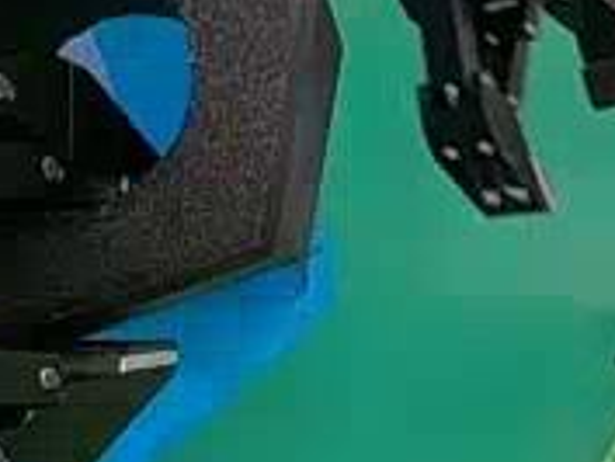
How far does the surface at (x=515, y=151) lie from the point of view of this shot?
About 23.1cm
I'd like the distance from the camera to the surface at (x=272, y=449).
About 52.5cm
How far is the surface at (x=470, y=380) located from the surface at (x=588, y=376)?
About 25.6cm
quick q: the surface at (x=470, y=380) under 160cm from the cam? Reply YES or NO.
YES
